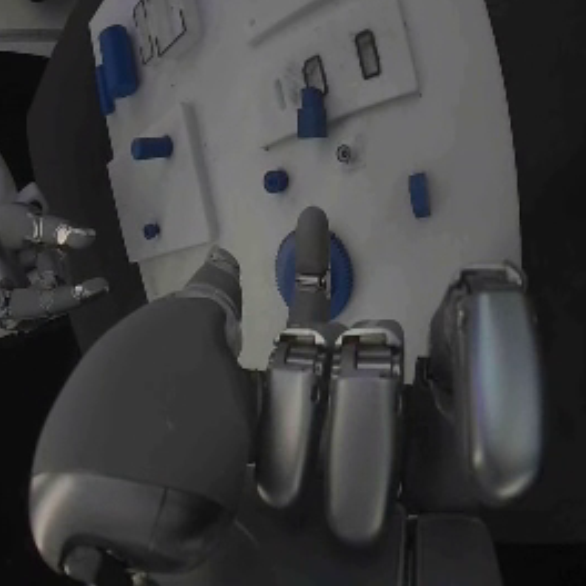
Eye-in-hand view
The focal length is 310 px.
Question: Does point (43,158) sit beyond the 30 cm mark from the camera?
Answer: Yes.

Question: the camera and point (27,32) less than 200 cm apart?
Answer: Yes.

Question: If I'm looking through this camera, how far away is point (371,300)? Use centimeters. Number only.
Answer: 21.7

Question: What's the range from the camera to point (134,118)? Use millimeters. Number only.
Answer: 278

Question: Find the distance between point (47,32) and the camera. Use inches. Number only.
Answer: 35.8

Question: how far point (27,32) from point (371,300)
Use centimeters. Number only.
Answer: 167.4

